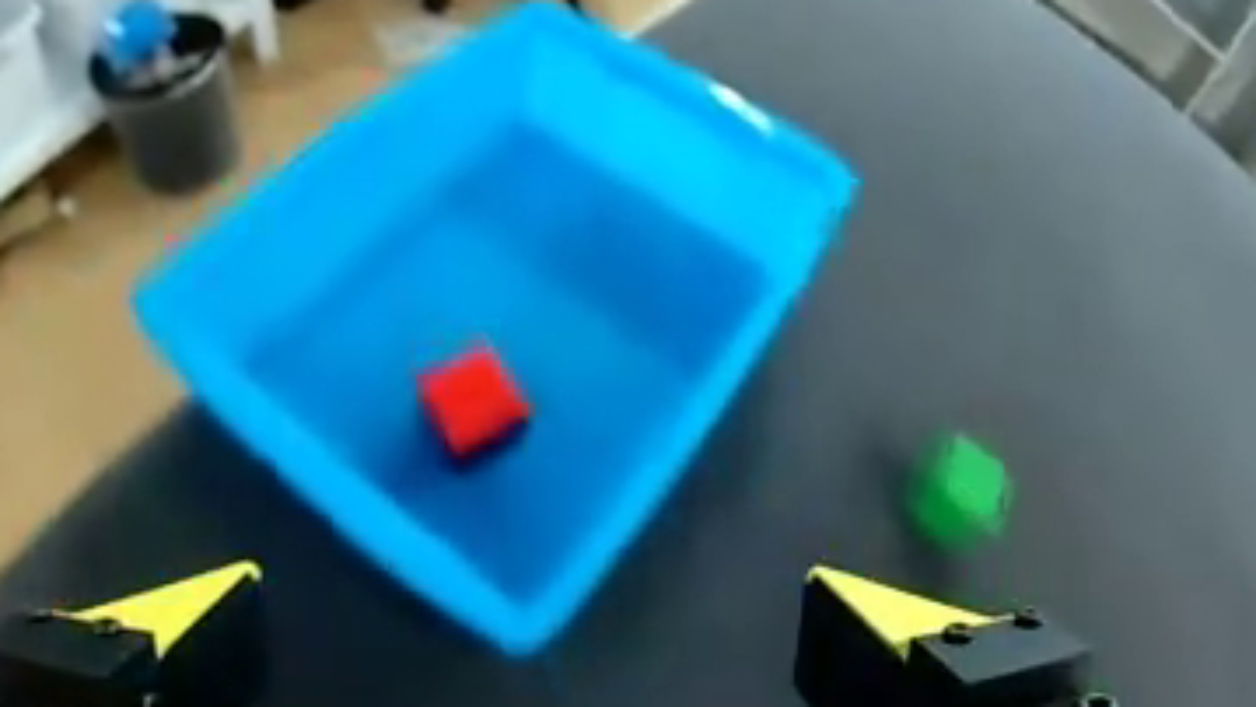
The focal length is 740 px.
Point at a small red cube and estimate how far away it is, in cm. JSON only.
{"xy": [474, 404], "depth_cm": 25.2}
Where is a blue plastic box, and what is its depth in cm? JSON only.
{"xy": [558, 201], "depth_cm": 34.6}
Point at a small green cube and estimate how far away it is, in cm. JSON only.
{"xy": [963, 491], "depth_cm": 25.3}
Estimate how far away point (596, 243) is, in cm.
33.4
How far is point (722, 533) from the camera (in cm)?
26.6
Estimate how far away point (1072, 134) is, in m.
0.45
